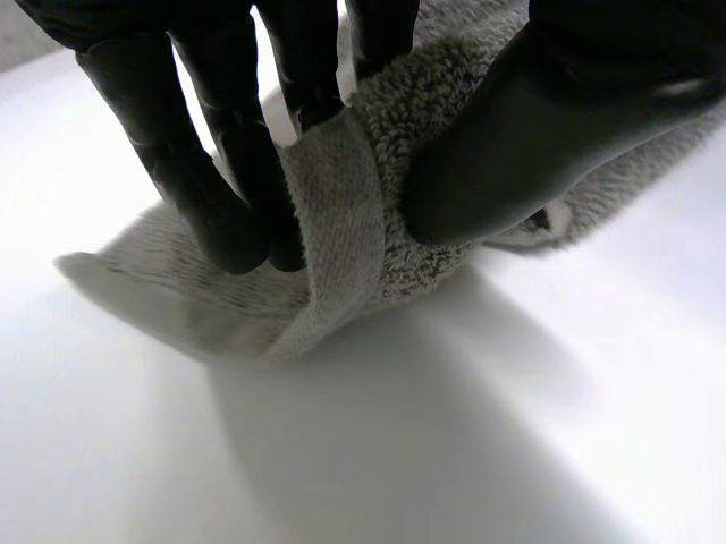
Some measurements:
How far is the spot at (x=55, y=141) from me, looking through this camera? -> 38.7 cm
How far is the spot at (x=403, y=485) from me, looking through this camera? -> 20.8 cm
How far is the spot at (x=644, y=306) from me, looking through this camera? -> 25.4 cm
How far is the spot at (x=28, y=298) from me, looking through this camera? -> 28.4 cm
How far is the spot at (x=118, y=205) from me, looking through this camera? -> 32.9 cm
